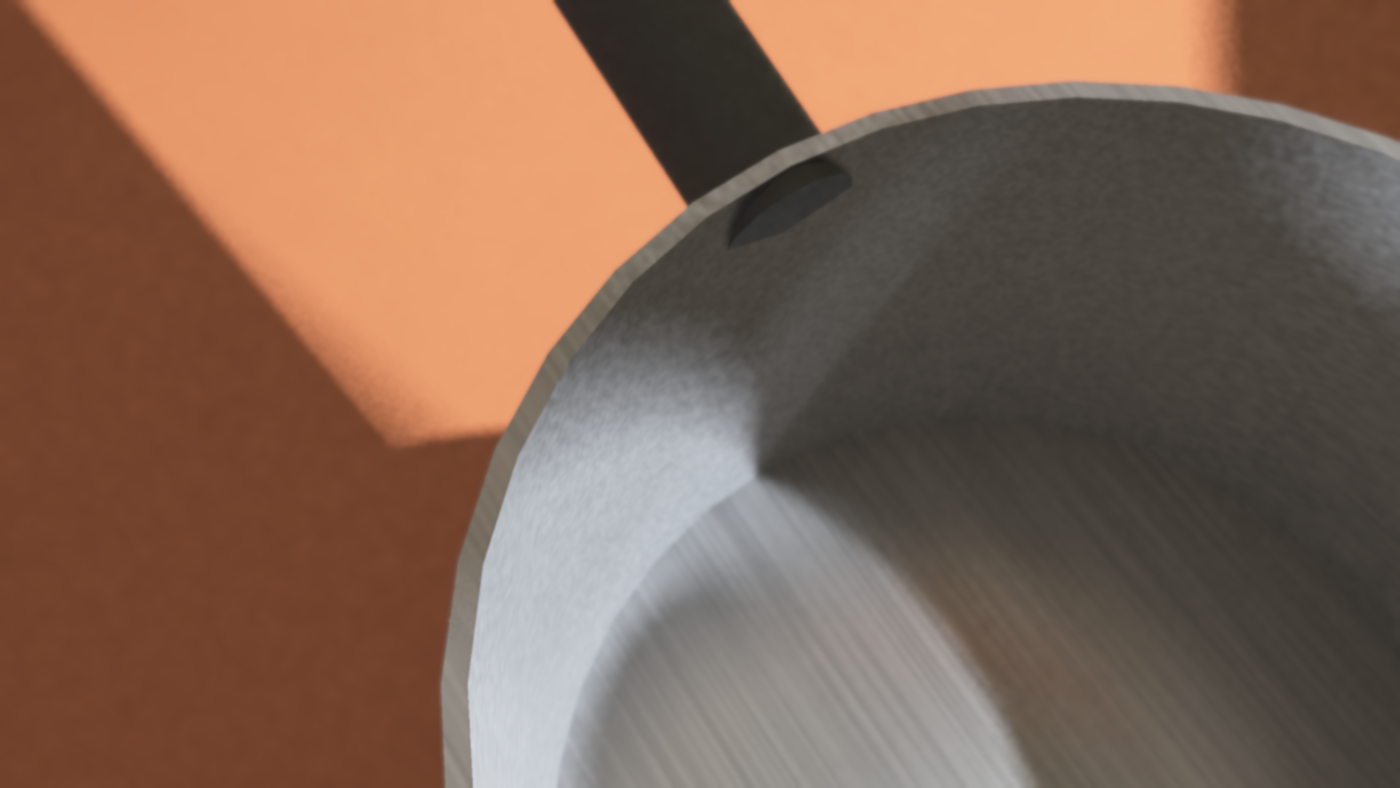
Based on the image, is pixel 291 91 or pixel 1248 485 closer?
pixel 1248 485

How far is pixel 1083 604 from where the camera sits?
262 mm

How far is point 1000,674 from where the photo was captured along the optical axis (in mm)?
255

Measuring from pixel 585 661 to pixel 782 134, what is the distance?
0.10 meters

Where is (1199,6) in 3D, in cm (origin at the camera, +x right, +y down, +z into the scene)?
(11.8, -9.1, 33.9)

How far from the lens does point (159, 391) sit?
285mm

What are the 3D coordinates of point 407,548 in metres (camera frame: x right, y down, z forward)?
(-0.055, 0.029, 0.269)

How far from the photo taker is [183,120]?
0.32 metres

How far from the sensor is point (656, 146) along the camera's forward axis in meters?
0.21

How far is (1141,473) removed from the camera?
0.28 meters

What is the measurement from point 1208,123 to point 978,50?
0.13 meters

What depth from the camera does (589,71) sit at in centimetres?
32.6

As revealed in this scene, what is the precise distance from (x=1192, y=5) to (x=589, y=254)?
0.516ft

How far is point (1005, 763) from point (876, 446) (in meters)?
0.06

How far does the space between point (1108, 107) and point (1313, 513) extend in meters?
0.10

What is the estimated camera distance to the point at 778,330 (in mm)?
231

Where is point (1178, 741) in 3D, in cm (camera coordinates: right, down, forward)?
(8.3, 6.1, 25.0)

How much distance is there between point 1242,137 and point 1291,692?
106mm

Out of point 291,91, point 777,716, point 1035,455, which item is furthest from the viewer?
point 291,91

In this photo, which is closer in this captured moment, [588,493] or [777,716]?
[588,493]

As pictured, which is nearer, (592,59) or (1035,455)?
(592,59)

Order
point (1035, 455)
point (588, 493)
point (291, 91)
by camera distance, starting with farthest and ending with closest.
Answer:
point (291, 91)
point (1035, 455)
point (588, 493)

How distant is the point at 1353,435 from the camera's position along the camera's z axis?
242 millimetres
